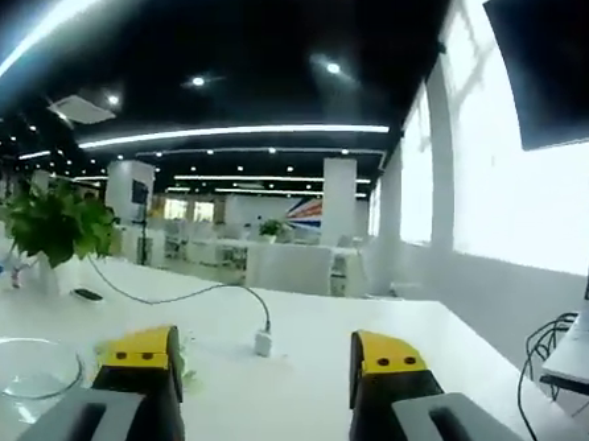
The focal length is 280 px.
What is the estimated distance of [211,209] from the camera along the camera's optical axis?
512.0 cm

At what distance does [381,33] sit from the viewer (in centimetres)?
212.4

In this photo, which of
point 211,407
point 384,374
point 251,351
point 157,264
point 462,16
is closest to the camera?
point 384,374

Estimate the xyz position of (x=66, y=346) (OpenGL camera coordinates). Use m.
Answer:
(-0.420, -0.251, -0.355)

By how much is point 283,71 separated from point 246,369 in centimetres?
306.4

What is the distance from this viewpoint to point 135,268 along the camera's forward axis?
120.8cm

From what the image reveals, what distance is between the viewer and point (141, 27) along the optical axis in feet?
6.42

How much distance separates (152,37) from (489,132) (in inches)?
120.63

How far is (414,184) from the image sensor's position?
3281 millimetres

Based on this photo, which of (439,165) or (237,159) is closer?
(439,165)

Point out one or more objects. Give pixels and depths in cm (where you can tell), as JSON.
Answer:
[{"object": "white tabletop", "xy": [275, 403], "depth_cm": 35.4}, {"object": "clear glass container", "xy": [28, 369]}]

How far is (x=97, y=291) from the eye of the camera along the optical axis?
0.73 m

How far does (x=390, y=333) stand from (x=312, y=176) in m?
5.02

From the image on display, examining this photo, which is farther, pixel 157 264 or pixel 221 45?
pixel 157 264

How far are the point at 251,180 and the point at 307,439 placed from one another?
5.20 m

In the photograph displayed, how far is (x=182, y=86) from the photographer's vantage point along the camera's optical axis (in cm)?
306.3

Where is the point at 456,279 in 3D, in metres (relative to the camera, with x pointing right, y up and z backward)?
(1.139, -0.429, -1.709)

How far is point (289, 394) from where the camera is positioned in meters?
0.38
